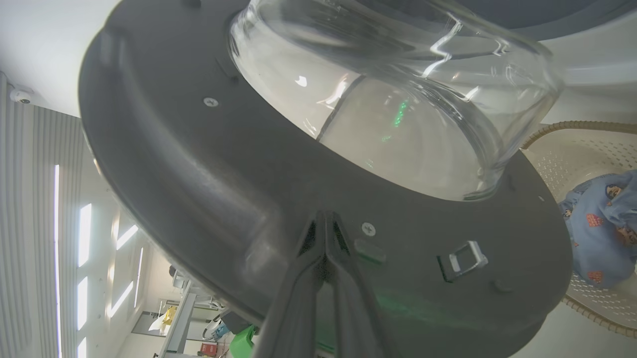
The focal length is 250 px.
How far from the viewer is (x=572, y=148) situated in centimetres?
36.2

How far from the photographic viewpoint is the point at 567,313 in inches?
15.48

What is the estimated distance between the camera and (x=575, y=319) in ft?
1.250

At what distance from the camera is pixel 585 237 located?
341mm

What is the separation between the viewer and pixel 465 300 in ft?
0.410

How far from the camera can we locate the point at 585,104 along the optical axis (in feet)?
0.999

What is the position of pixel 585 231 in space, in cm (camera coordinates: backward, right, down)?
(-34.3, 39.6, 8.1)

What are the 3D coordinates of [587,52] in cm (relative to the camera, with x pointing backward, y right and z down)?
(-23.6, 28.0, -13.0)

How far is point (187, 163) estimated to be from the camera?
0.370 feet

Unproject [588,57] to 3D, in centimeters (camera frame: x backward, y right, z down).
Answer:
(-24.1, 28.7, -12.7)

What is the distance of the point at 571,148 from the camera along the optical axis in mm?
362

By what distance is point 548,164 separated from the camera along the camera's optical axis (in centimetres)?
39.2

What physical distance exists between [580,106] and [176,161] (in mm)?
478
